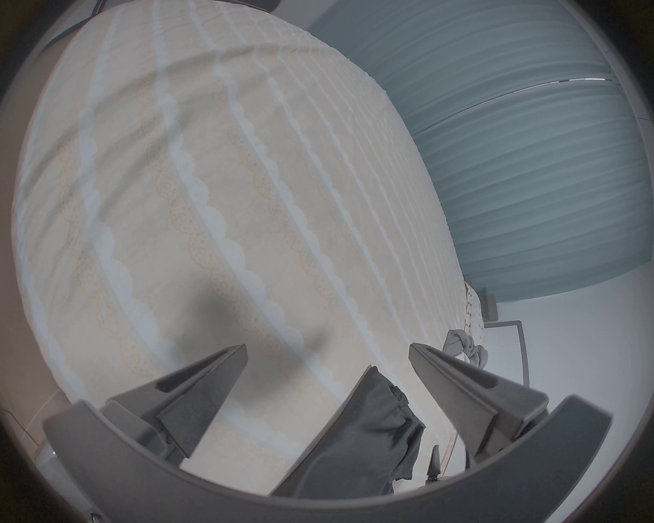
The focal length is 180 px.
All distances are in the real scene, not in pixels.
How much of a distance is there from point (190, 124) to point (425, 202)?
29.72 inches

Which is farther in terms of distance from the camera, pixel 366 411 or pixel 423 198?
pixel 423 198

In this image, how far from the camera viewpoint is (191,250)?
0.344 ft

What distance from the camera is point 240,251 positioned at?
0.131 meters

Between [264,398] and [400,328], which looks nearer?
[264,398]

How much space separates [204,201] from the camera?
0.378ft

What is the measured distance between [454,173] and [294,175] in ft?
4.922

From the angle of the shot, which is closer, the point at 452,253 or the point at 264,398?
the point at 264,398

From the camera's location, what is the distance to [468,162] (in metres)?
0.996

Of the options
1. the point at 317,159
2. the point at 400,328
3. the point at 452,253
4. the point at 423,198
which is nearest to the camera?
the point at 317,159

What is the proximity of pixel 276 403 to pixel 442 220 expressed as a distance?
112.6 cm

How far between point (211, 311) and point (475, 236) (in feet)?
5.743

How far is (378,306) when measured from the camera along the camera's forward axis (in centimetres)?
24.5

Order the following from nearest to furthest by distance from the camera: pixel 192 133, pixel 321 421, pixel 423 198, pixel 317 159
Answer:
pixel 192 133
pixel 321 421
pixel 317 159
pixel 423 198

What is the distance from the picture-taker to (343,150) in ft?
0.860

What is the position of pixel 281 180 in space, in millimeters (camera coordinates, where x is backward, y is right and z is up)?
(-169, -46, 83)

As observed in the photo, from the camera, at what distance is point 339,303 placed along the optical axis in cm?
19.5

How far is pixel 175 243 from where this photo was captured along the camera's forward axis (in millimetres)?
97

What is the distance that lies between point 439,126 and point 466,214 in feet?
2.367

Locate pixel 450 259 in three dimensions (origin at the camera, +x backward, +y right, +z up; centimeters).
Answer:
(-82.1, 65.8, 1.0)

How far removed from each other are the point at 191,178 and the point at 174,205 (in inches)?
1.05

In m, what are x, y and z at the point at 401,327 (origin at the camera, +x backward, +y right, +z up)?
(-0.287, 0.132, -0.115)

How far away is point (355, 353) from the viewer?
0.198 metres
